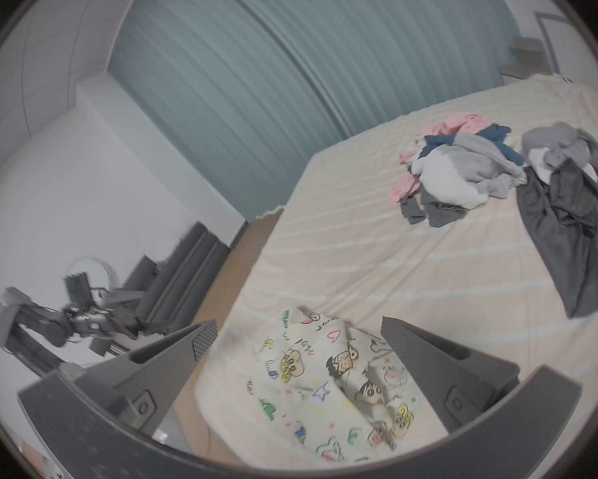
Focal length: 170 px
Depth estimate for point x=195, y=257, please. Answer in metres. Roughly is fine. Format: JSON
Answer:
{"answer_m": 1.7}
How far does point x=250, y=140 lie from the point of view of this shot, in metres? Roughly is fine. Format: JSON
Answer:
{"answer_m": 1.5}
Tell me the distance from the viewpoint to point x=334, y=180. Answer in metres. Roughly is fine. Format: JSON
Answer:
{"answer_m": 0.8}
